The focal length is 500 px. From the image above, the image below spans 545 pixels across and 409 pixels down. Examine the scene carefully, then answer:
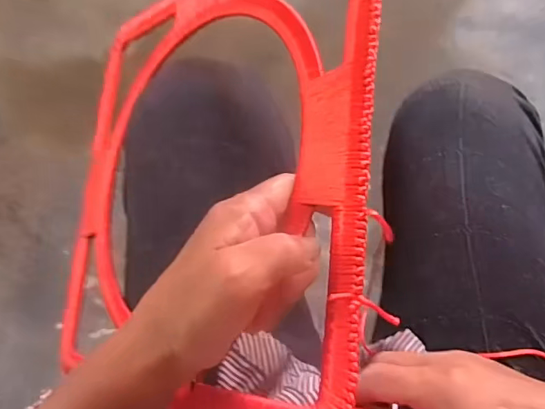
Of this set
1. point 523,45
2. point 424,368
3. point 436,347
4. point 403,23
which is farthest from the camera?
point 403,23

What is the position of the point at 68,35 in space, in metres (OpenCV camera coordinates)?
(-0.357, -0.302, 0.985)

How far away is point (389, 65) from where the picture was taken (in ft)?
2.840

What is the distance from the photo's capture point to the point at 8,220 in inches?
34.44

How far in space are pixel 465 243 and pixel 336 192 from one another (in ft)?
0.499

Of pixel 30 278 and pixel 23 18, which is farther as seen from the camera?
pixel 23 18

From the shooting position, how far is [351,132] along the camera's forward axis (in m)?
0.269

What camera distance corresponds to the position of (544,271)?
0.359m

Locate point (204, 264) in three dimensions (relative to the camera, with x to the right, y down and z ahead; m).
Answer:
(-0.031, 0.029, 0.246)

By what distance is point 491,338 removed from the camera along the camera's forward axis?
1.117 feet

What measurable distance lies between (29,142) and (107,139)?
56.3cm

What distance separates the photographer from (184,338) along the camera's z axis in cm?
24.4

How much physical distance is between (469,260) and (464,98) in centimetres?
14.3

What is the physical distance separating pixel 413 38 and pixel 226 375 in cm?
68.5

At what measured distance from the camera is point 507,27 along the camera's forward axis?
773mm

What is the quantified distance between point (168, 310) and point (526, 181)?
0.300 m

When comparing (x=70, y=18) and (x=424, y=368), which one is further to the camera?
(x=70, y=18)

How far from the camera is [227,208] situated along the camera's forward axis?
0.271m

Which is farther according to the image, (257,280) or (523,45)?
(523,45)

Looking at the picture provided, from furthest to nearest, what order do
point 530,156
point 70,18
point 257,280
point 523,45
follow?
1. point 70,18
2. point 523,45
3. point 530,156
4. point 257,280

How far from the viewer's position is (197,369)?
284 mm

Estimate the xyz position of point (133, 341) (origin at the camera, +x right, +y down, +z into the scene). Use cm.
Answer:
(-6.7, 6.9, 25.9)

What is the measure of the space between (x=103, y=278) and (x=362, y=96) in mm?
283
